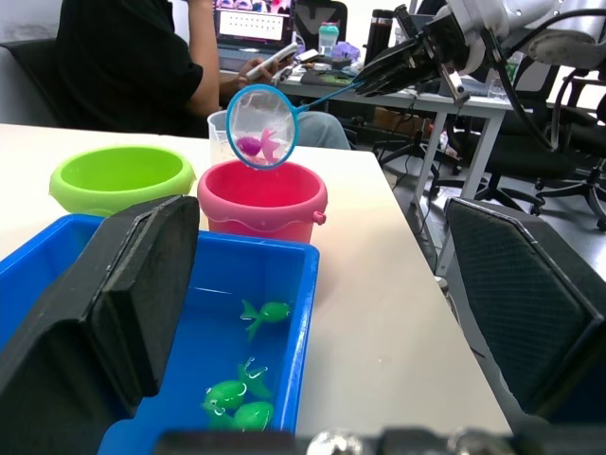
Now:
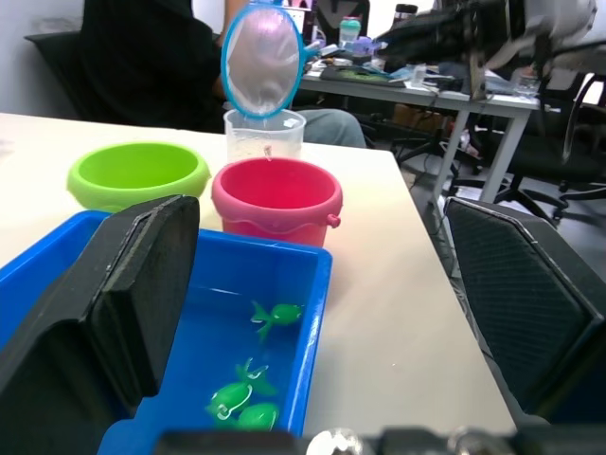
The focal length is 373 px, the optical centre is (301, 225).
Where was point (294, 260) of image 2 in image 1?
[282, 256]
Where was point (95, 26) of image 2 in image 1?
[72, 32]
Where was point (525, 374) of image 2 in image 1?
on the gripper
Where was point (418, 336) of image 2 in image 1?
[405, 329]
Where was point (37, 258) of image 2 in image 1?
[22, 262]
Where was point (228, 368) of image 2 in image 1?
[223, 366]
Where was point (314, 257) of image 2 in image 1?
[302, 253]
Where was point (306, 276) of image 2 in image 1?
[294, 272]
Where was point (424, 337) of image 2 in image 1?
[411, 329]
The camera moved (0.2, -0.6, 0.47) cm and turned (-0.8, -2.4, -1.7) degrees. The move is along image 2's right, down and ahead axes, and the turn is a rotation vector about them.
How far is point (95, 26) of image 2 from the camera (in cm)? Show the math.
In image 1: (72, 32)
Lens distortion: small
Without the rotation = (72, 32) rotated by (0.8, 2.4, 1.7) degrees = (97, 24)
Shift in x = 97 - 95 = 2 px, too small to triangulate
Depth ≈ 88.3 cm
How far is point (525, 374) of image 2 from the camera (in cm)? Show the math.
In image 1: it moves with the camera, so can't triangulate
Depth ≈ 6.8 cm
